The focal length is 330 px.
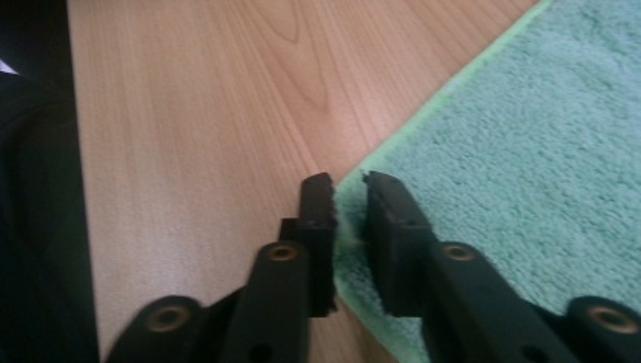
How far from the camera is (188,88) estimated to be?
0.470 feet

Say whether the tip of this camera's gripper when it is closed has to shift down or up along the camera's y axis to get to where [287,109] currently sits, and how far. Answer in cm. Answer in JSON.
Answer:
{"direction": "up", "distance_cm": 3.6}

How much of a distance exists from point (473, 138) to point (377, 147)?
0.037 meters

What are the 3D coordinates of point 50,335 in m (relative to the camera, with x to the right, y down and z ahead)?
(-0.093, 0.053, 0.113)

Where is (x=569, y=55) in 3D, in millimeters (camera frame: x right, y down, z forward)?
(103, -52, 135)

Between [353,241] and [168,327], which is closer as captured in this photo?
[168,327]

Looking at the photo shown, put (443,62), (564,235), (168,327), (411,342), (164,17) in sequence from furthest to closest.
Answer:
(164,17) > (443,62) > (564,235) > (411,342) > (168,327)

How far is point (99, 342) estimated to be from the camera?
108 millimetres

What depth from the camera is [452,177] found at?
0.118 meters

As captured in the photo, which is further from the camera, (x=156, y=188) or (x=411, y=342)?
(x=156, y=188)

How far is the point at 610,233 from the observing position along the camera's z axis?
0.350 feet

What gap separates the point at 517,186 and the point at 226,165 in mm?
107

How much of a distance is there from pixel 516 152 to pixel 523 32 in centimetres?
6.0

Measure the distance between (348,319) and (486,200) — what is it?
63mm

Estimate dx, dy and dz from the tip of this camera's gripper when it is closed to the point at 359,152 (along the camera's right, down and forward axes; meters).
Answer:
(0.006, -0.018, 0.013)

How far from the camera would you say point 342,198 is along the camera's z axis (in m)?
0.098

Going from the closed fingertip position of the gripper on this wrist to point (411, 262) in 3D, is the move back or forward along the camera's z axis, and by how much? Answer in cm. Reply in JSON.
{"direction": "back", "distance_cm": 4.0}

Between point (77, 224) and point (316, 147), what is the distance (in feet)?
0.324

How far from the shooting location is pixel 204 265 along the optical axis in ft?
0.370

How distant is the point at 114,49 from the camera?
156 mm

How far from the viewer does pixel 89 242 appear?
120 mm

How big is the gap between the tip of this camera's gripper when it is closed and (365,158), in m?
0.021

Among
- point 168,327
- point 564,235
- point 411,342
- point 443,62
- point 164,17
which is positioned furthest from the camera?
point 164,17

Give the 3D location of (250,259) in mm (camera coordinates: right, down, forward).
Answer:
(-24, 27, 112)

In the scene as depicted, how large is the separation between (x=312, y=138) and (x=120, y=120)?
84mm

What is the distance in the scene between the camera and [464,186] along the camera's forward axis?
0.117 m

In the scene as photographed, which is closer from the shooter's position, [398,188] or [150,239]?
[398,188]
